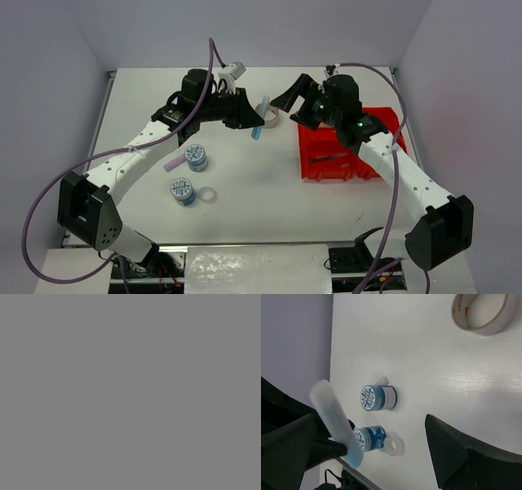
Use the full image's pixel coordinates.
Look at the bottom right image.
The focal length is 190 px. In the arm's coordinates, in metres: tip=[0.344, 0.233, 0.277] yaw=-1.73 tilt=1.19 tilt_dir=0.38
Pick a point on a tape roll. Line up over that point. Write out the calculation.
Tape roll: pixel (485, 305)
Spot straight below the gripper: (500, 410)
Offset right in the image ~ -0.015 m
Offset up in the image ~ 0.176 m
Image right, in the arm's axes = (cos(yaw), sin(yaw)) = (cos(-1.73), sin(-1.73)) = (-0.159, -0.987)
Image up, in the arm's axes = (-sin(yaw), cos(yaw)) = (0.987, -0.159)
Move = offset right * image right + offset up * image up = -0.015 * (-0.159, -0.987) + 0.176 * (0.987, -0.159) = (0.176, -0.013) m
Goal = tip + move = (0.344, 0.233) + (0.176, -0.013) = (0.520, 0.220) m
Distance to move = sqrt(0.176**2 + (-0.013)**2) = 0.176 m
Lined up before the move (within 0.02 m)? 0.176 >= 0.02, so no
